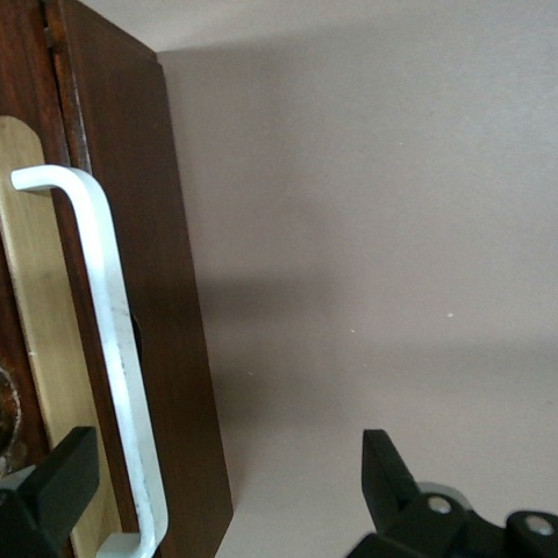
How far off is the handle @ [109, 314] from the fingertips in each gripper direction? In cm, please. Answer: You'd move 4.4 centimeters to the left, 5.1 centimeters up and 0.4 centimeters forward.
